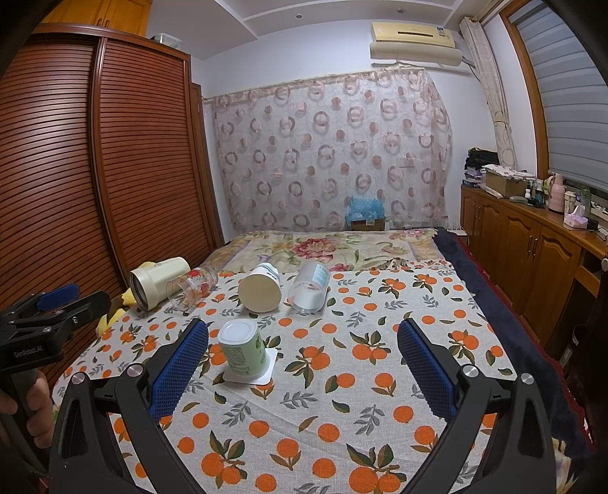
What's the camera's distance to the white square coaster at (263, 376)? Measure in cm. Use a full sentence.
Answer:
Measured from the camera, the white square coaster at (263, 376) is 25 cm away.
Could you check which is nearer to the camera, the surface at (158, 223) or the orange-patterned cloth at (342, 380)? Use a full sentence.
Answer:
Checking the surface at (158, 223) against the orange-patterned cloth at (342, 380), the one with less depth is the orange-patterned cloth at (342, 380).
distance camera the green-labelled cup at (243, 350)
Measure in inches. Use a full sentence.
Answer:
From where the picture was taken, the green-labelled cup at (243, 350) is about 9 in away.
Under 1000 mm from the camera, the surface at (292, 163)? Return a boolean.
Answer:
False
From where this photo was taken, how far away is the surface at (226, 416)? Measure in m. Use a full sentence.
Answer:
The z-distance from the camera to the surface at (226, 416) is 0.20 m.
